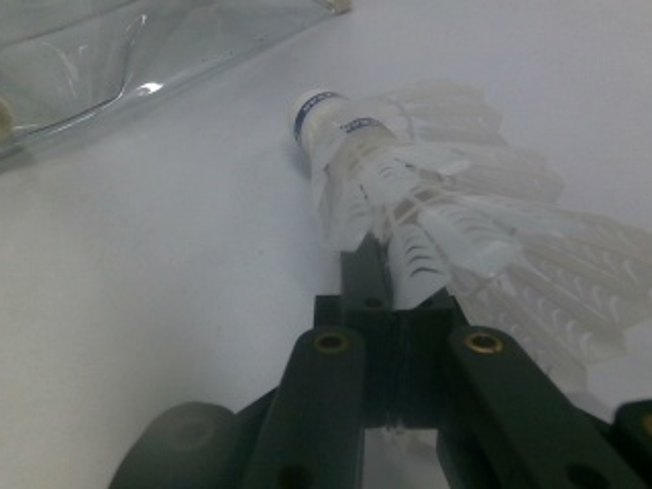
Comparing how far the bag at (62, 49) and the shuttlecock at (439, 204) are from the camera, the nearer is the shuttlecock.
